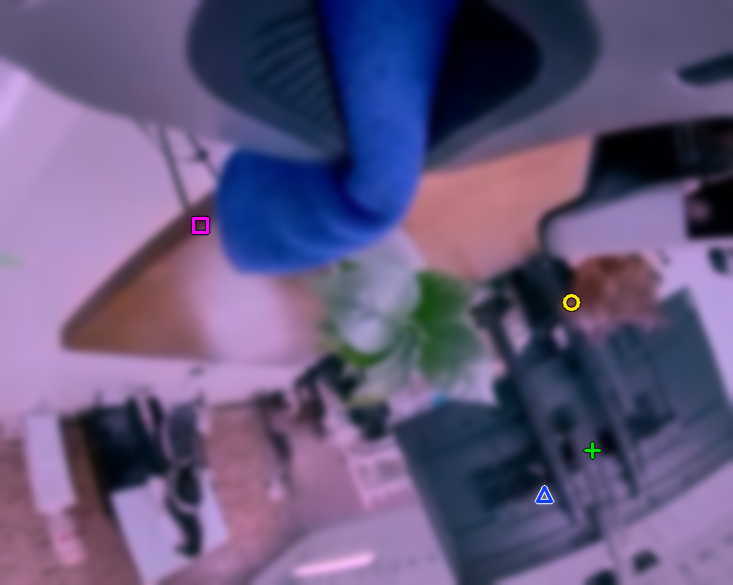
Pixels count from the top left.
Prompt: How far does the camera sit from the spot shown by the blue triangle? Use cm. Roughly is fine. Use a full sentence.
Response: From where the picture was taken, the spot shown by the blue triangle is about 72 centimeters away.

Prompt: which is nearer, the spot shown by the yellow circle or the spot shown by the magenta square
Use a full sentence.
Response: Between the spot shown by the yellow circle and the spot shown by the magenta square, the one more in the foreground is the spot shown by the magenta square.

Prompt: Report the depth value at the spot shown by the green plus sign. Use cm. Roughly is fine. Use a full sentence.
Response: The distance from the camera to the spot shown by the green plus sign is 71 centimeters.

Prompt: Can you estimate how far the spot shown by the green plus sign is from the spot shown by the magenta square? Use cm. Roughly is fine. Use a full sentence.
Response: A string stretched from the spot shown by the magenta square to the spot shown by the green plus sign would measure 104 centimeters.

